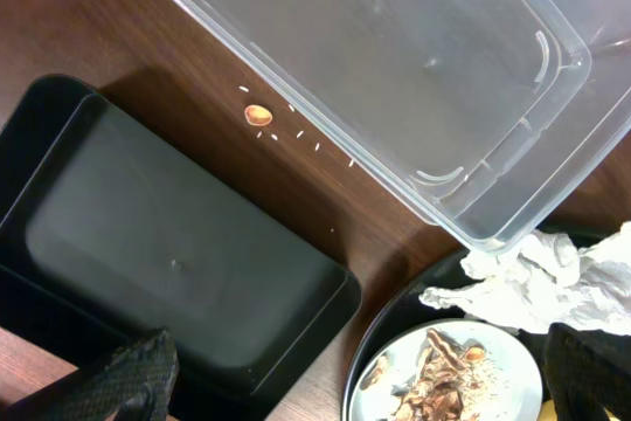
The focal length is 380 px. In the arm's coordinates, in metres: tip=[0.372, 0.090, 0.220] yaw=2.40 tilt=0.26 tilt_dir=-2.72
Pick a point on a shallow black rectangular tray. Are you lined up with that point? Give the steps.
Shallow black rectangular tray: pixel (54, 151)
Where the gripper would land: (334, 192)
Gap right in the picture ≈ -0.214 m
Gap up in the picture ≈ 0.035 m
Picture right, in the arm's axes = (cos(yaw), sin(yaw)) = (cos(2.40), sin(2.40)) = (-0.737, 0.675)
Picture up, in the arm's axes = (-sin(yaw), cos(yaw)) = (-0.675, -0.737)
Move = gap right × picture right + gap up × picture up = -0.214 × (-0.737, 0.675) + 0.035 × (-0.675, -0.737) = (0.134, -0.170) m
Target = tip + move = (0.372, 0.090) + (0.134, -0.170) = (0.506, -0.080) m
Length of the move = √(0.134² + (-0.170)²) = 0.216 m
Lined up (within 0.02 m)? 0.216 ≥ 0.02, so no
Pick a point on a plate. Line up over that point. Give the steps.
Plate: pixel (470, 332)
Where the gripper would land: (334, 192)
Gap right in the picture ≈ 0.124 m
Gap up in the picture ≈ -0.131 m
Picture right, in the arm's axes = (cos(yaw), sin(yaw)) = (cos(2.40), sin(2.40)) = (-0.737, 0.675)
Picture up, in the arm's axes = (-sin(yaw), cos(yaw)) = (-0.675, -0.737)
Move = gap right × picture right + gap up × picture up = 0.124 × (-0.737, 0.675) + (-0.131) × (-0.675, -0.737) = (-0.003, 0.180) m
Target = tip + move = (0.372, 0.090) + (-0.003, 0.180) = (0.369, 0.270) m
Length of the move = √((-0.003)² + 0.180²) = 0.180 m
Lined up already (within 0.02 m)? 0.180 ≥ 0.02, so no
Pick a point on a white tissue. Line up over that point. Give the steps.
White tissue: pixel (553, 282)
Where the gripper would land: (334, 192)
Gap right in the picture ≈ 0.182 m
Gap up in the picture ≈ -0.072 m
Picture right, in the arm's axes = (cos(yaw), sin(yaw)) = (cos(2.40), sin(2.40)) = (-0.737, 0.675)
Picture up, in the arm's axes = (-sin(yaw), cos(yaw)) = (-0.675, -0.737)
Move = gap right × picture right + gap up × picture up = 0.182 × (-0.737, 0.675) + (-0.072) × (-0.675, -0.737) = (-0.086, 0.176) m
Target = tip + move = (0.372, 0.090) + (-0.086, 0.176) = (0.286, 0.266) m
Length of the move = √((-0.086)² + 0.176²) = 0.196 m
Lined up already (within 0.02 m)? 0.196 ≥ 0.02, so no
